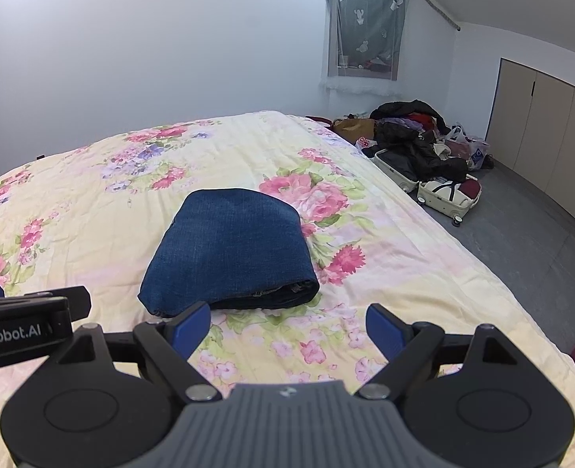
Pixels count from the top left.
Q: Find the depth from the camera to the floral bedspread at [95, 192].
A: Around 74.1 cm.
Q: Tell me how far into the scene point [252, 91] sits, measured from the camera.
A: The camera is 225.2 cm from point [252, 91].
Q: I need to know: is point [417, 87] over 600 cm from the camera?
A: No
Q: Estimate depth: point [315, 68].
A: Somewhere near 230.9 cm.
